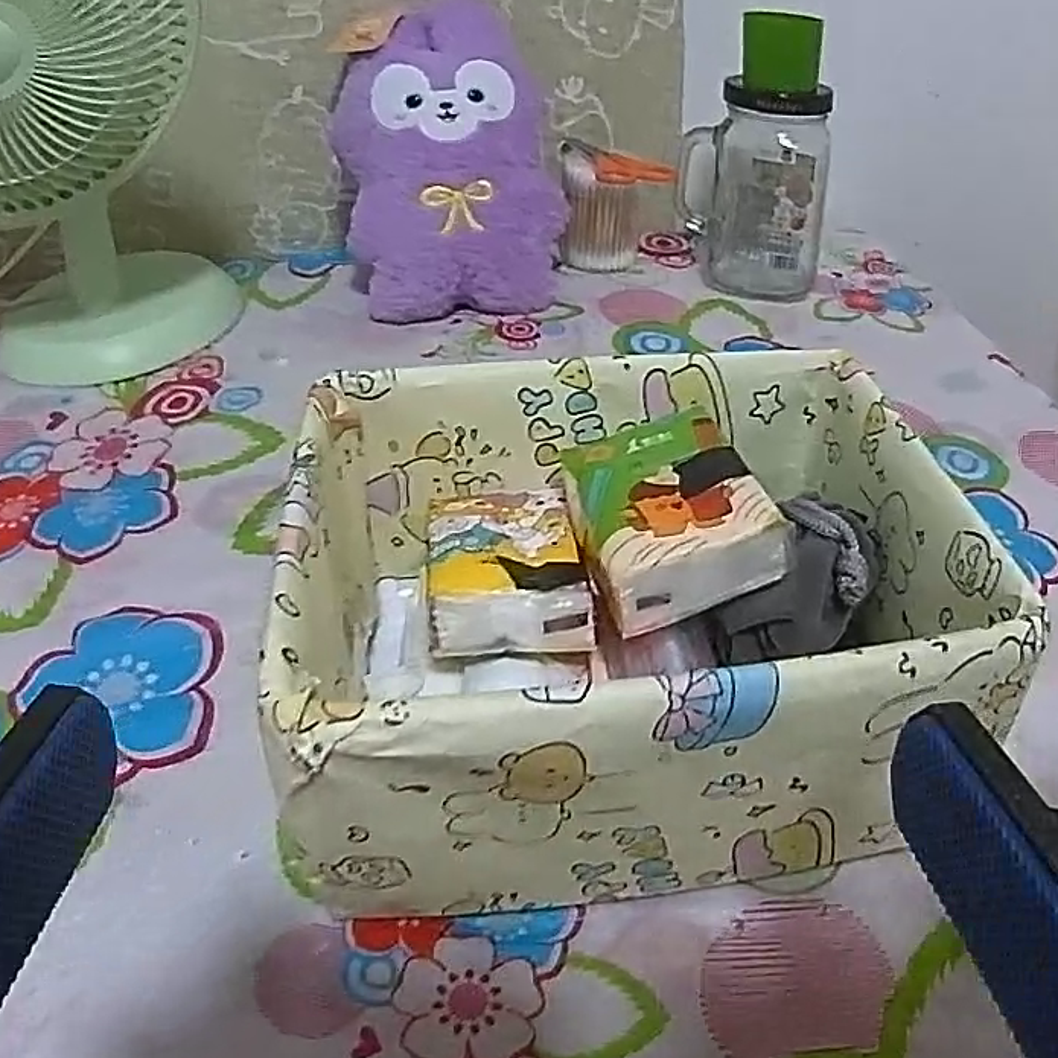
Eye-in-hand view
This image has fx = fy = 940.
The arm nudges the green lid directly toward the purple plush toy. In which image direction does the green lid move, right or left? Left
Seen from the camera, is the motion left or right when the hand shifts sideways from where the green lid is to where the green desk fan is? Left
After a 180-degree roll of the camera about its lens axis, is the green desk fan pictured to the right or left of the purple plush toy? Right
